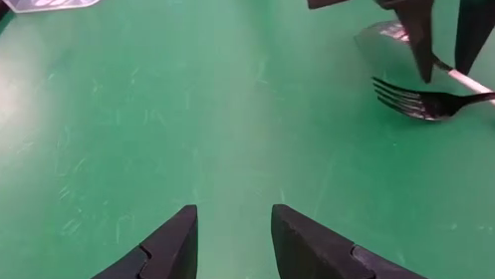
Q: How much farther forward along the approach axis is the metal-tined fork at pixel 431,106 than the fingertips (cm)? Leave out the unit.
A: 14.2
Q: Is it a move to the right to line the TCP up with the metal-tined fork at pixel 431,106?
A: yep
